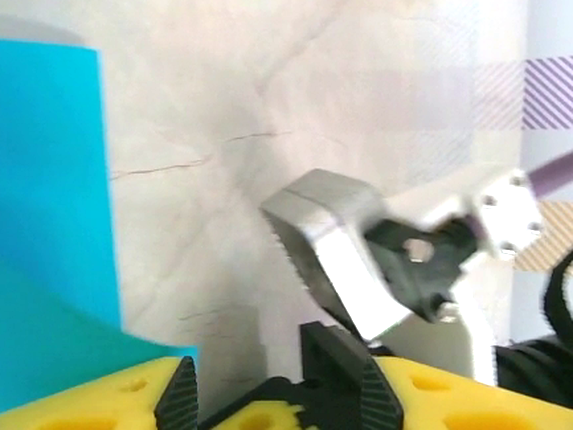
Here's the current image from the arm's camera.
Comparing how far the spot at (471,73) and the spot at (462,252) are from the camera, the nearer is the spot at (462,252).
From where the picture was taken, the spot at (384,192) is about 28.6 cm away.
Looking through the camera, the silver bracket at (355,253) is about 13.3 cm away.
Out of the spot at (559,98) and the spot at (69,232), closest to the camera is the spot at (69,232).
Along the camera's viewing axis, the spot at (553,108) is 62.3 cm out.
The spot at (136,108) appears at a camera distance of 14.3 cm.
